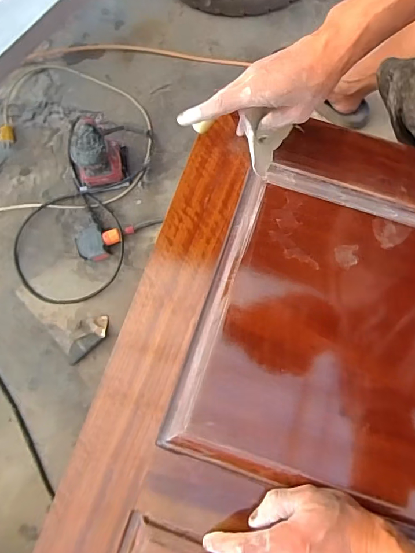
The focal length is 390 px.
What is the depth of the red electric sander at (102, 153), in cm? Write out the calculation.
Endpoints: (86, 116), (86, 191)
Actual size ≈ 16.9 cm
Apparent size = 191 − 116 = 75 px
Depth = focal length × actual size / apparent size = 390 × 16.9 / 75 = 87.9 cm
